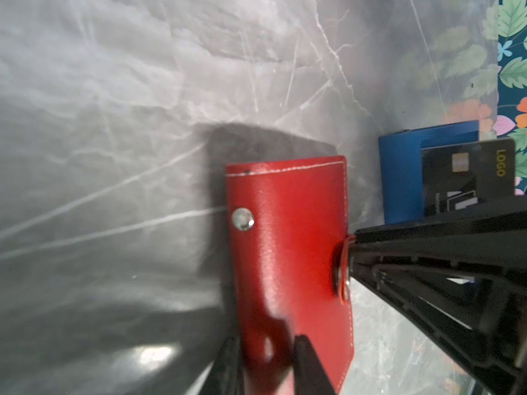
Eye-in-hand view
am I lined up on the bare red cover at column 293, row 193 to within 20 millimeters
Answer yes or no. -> no
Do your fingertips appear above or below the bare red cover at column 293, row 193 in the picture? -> The fingertips appear below the bare red cover at column 293, row 193 in the picture.
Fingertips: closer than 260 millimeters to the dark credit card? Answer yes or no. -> yes
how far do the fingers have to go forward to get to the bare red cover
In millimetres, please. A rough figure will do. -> Roughly 28 millimeters ahead of the tips.
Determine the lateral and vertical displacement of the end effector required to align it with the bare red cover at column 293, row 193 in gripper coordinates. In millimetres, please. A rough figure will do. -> Shift 9 millimeters to the right and 43 millimeters up.
